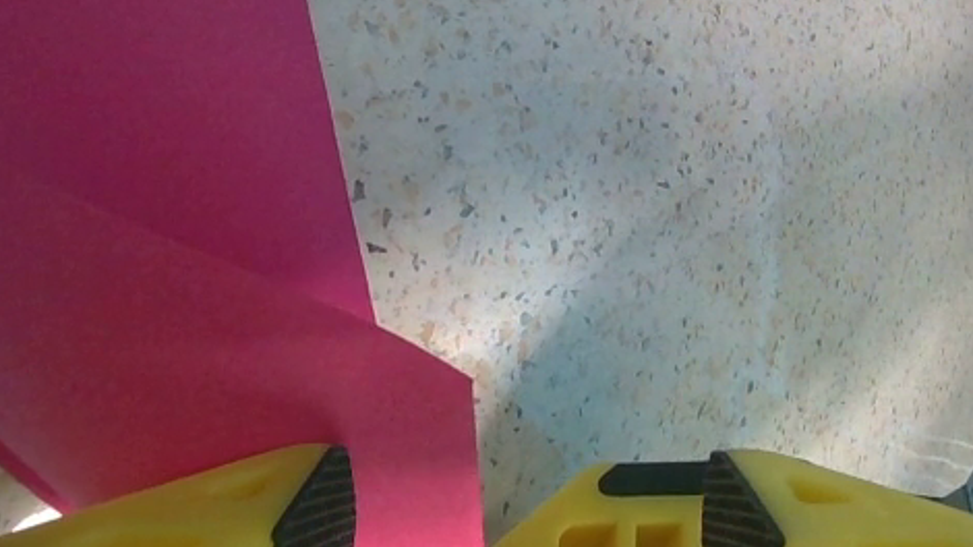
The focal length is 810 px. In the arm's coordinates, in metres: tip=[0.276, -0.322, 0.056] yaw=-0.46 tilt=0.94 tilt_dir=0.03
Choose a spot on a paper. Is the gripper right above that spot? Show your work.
Paper: pixel (110, 278)
Where the gripper would land: (412, 441)
Offset right in the image ≈ -0.031 m
Offset up in the image ≈ 0.025 m
Image right, in the arm's axes = (cos(yaw), sin(yaw)) = (cos(-0.46), sin(-0.46)) = (0.896, -0.444)
Image up, in the arm's axes = (-sin(yaw), cos(yaw)) = (0.444, 0.896)
Move = offset right * image right + offset up * image up = -0.031 * (0.896, -0.444) + 0.025 * (0.444, 0.896) = (-0.017, 0.036) m
Goal = tip + move = (0.276, -0.322) + (-0.017, 0.036) = (0.259, -0.286) m
Distance to move = sqrt((-0.017)^2 + 0.036^2) = 0.040 m
Lined up (within 0.02 m)? 0.040 >= 0.02, so no
